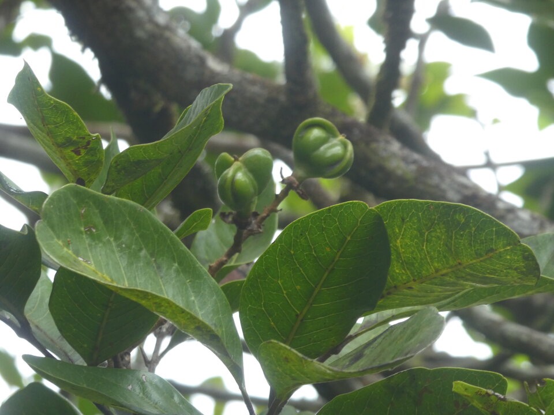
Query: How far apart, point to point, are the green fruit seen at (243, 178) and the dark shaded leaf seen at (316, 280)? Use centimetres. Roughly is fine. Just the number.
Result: 5
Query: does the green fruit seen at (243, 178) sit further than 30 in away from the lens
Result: no
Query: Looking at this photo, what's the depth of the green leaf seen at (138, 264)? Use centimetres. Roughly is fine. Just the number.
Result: 32
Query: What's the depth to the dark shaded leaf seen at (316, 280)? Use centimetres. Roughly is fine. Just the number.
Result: 32
